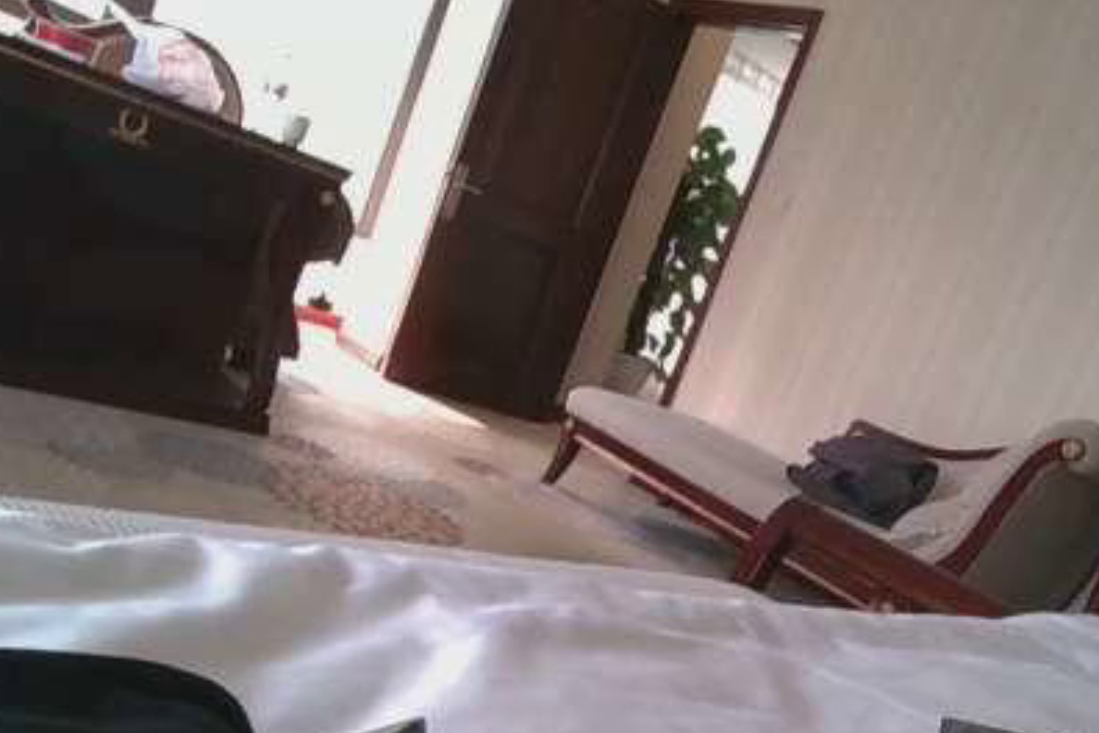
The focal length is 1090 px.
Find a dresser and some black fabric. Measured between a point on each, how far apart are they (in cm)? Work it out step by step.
Dresser: pixel (15, 217), depth ≈ 267.7 cm
Black fabric: pixel (864, 476), depth ≈ 329.2 cm
Gap in the image plane ≈ 232.6 cm
Depth gap = 329.2 − 267.7 = 61.5 cm
Straight-line distance = √(gap in the image plane² + depth gap²) = √(232.6² + 61.5²) = 240.6 cm
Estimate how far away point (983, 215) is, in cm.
376.0
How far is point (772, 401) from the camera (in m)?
4.280
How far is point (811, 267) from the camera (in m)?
4.243
